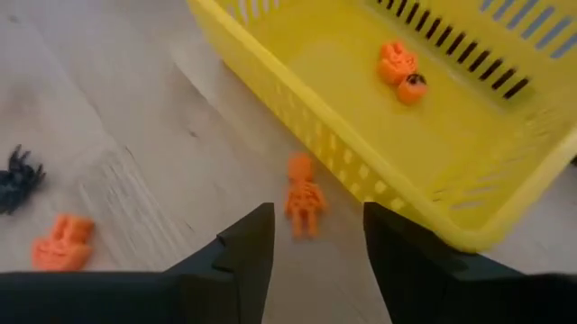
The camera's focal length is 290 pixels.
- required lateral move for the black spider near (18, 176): left
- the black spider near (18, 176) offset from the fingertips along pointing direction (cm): 2.5
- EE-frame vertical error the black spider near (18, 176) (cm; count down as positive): -0.4
